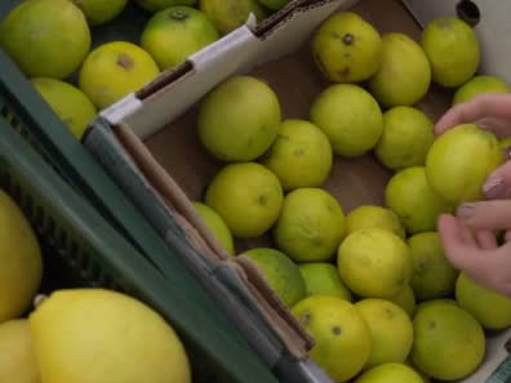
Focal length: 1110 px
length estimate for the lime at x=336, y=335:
5cm.
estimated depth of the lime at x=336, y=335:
63cm.
